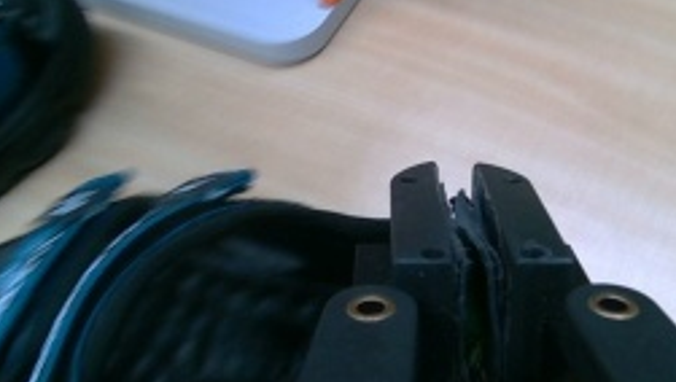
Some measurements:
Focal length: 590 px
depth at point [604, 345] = 6.1 cm.
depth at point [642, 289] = 19.3 cm.
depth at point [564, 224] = 21.0 cm.
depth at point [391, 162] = 23.2 cm.
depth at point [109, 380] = 12.7 cm.
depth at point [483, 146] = 23.1 cm.
